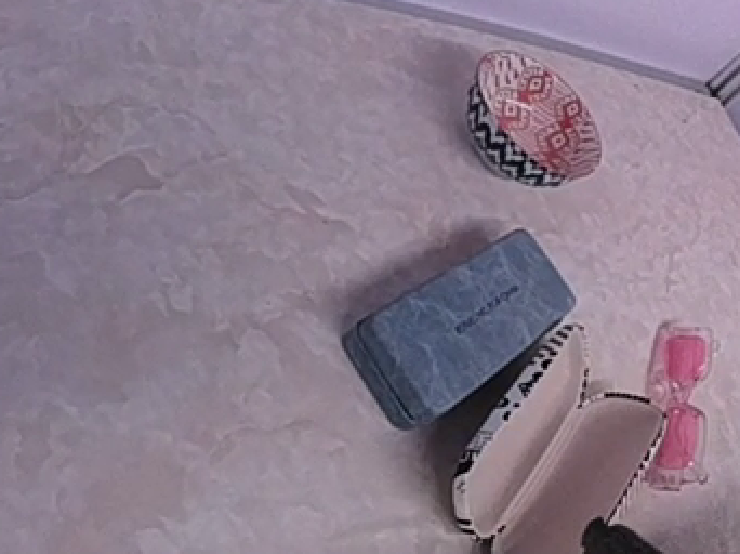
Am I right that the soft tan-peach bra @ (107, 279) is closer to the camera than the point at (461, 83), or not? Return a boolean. Soft tan-peach bra not found.
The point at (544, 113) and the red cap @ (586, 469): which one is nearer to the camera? No red cap visible.
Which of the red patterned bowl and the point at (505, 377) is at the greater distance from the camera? red patterned bowl
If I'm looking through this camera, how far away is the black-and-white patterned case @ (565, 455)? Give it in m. 0.46
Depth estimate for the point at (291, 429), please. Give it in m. 0.39
